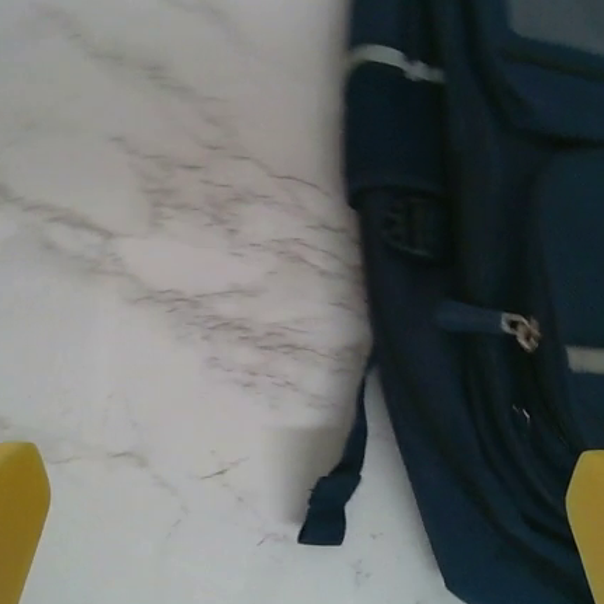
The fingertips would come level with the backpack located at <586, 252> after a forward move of 16.7 cm.
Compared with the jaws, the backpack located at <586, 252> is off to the right.
